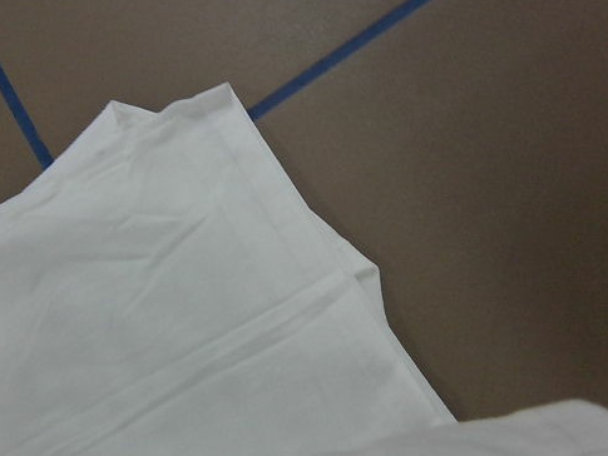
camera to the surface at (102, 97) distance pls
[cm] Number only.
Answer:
42.4
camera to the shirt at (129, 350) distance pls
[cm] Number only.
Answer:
36.8
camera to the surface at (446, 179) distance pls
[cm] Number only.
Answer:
37.1
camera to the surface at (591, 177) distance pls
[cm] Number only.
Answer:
35.8
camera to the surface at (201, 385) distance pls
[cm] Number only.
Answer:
35.6
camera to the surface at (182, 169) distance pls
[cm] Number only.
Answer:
39.6
